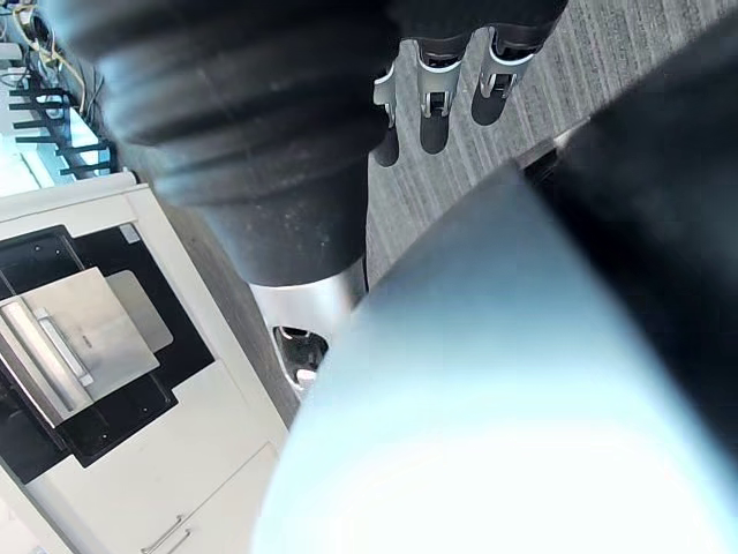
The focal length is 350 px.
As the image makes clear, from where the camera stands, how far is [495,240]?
0.094 metres

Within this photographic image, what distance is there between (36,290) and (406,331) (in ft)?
3.740

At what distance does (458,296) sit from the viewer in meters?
0.089

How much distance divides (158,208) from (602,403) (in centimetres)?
160.9

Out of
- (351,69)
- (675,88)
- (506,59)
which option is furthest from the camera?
(506,59)

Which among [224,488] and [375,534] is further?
[224,488]

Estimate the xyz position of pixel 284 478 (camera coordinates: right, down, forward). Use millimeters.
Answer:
(-16, 39, 72)

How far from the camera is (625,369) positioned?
71 millimetres

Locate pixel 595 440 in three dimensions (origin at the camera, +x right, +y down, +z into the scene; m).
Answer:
(0.042, 0.027, 0.062)

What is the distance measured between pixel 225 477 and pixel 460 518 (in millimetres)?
1619

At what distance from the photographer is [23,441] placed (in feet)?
3.251

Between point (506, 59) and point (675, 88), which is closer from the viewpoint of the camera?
point (675, 88)

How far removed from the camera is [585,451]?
61mm

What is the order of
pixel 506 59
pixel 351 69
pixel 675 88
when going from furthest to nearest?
pixel 506 59
pixel 675 88
pixel 351 69

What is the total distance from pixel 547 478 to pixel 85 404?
1134mm

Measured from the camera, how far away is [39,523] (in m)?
0.973

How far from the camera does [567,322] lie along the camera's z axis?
85mm

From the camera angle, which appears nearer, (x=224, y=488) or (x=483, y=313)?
(x=483, y=313)

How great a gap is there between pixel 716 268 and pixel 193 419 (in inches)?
61.14

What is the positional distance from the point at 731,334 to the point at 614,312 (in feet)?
0.082

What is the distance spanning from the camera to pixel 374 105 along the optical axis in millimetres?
63

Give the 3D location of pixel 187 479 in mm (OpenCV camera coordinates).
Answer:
(-646, 705, 1300)

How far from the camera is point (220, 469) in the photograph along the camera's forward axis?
1.402 meters
